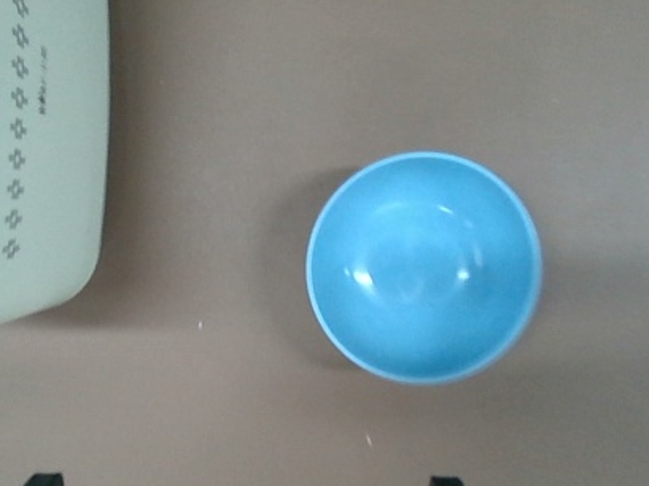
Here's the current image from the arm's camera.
Please check if the blue bowl at (423,269)'s width goes beyond 6 cm.
Answer:
yes
What's the distance from my viewpoint to the blue bowl at (423,269)? Round it.
Answer:
around 40 cm
